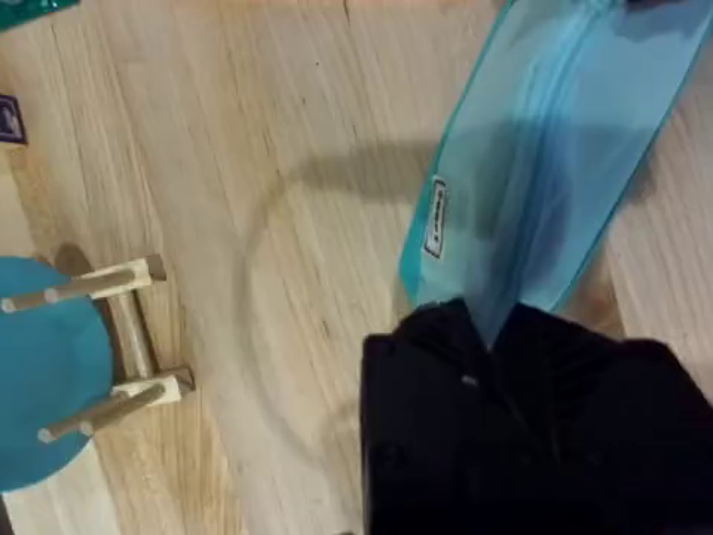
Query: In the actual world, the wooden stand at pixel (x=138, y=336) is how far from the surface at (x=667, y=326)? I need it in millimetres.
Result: 281 mm.
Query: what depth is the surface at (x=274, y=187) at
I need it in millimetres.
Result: 293 mm.
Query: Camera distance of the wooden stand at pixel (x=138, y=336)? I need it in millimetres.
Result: 316 mm.
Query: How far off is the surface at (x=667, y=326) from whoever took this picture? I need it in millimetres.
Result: 255 mm.
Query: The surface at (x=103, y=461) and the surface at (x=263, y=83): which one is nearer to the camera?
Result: The surface at (x=263, y=83).
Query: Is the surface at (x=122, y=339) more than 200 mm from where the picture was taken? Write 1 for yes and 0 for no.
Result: 1
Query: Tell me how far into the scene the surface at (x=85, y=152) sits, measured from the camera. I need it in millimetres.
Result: 319 mm.
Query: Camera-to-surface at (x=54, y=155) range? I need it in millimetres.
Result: 324 mm.
